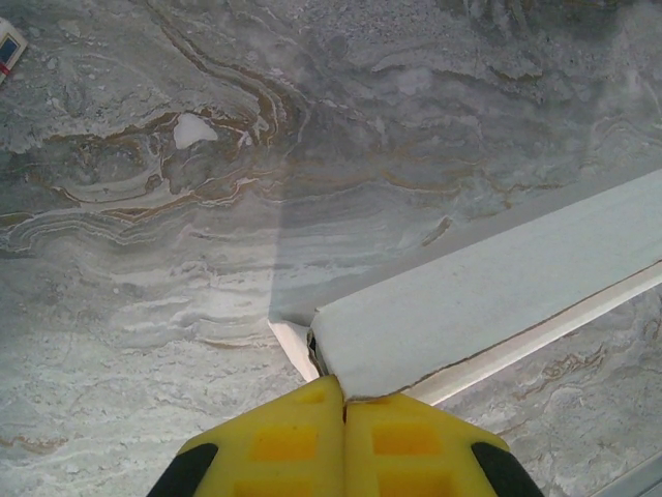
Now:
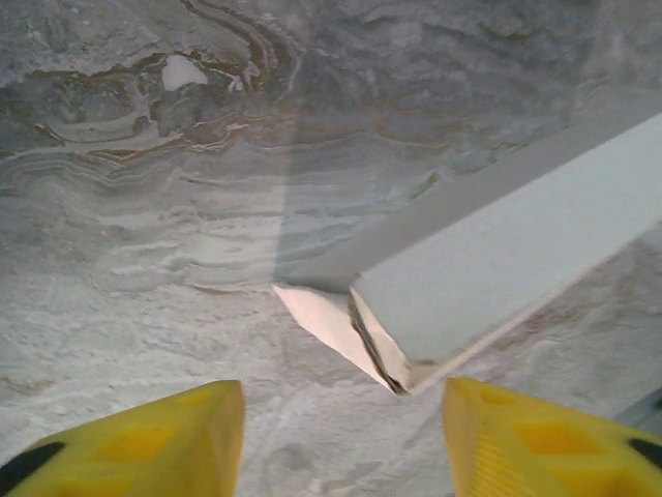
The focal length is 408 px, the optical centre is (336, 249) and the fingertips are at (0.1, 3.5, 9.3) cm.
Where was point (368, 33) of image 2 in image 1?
[377, 82]
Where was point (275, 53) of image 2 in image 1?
[284, 107]
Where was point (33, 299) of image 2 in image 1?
[47, 358]
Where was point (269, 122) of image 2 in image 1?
[278, 175]
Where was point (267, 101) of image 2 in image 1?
[276, 155]
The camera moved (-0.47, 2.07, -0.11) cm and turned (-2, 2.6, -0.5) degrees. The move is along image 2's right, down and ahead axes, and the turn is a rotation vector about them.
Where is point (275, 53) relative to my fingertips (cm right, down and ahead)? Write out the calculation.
Match in image 1: (284, 107)
Lens distortion: small
Corrected for the turn = (284, 107) rotated by (2, -2.6, 0.5) degrees = (266, 89)
Shift in y = 89 - 53 = 36 px
Pixels from centre = 89 - 249 = -160 px
Depth = (focal length * move down - pixels from centre * move ahead) / shift = (408 * 2.07 - (-160) * (-0.11)) / 36 = (844.56 - 17.6) / 36 = 826.96 / 36 = 23.0 cm
Right of the camera = (x - centre x) * depth / focal length = (275 - 336) * 23.0 / 408 = -3.4 cm
Down from the camera = (y - centre y) * depth / focal length = (53 - 249) * 23.0 / 408 = -11.0 cm
From the fingertips = (right, down, depth) - fingertips = (-3.4, -11.0, 23.0) - (0.1, 3.5, 9.3) = (-3.5, -14.5, 13.7) cm
Would closing now pinch that exact spot? no
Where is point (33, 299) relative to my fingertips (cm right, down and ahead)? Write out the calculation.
Match in image 1: (47, 358)
Lens distortion: small
Corrected for the turn = (47, 358) rotated by (2, -2.6, 0.5) degrees = (20, 344)
Shift in y = 344 - 299 = 45 px
Pixels from centre = 344 - 249 = 95 px
Depth = (focal length * move down - pixels from centre * move ahead) / shift = (408 * 2.07 - 95 * (-0.11)) / 45 = (844.56 - (-10.45)) / 45 = 855.01 / 45 = 19.0 cm
Right of the camera ≈ -14.3 cm
Down from the camera ≈ 2.4 cm
From the fingertips = (right, down, depth) - fingertips = (-14.3, 2.4, 19.0) - (0.1, 3.5, 9.3) = (-14.4, -1.1, 9.7) cm
Would closing now pinch that exact spot? no
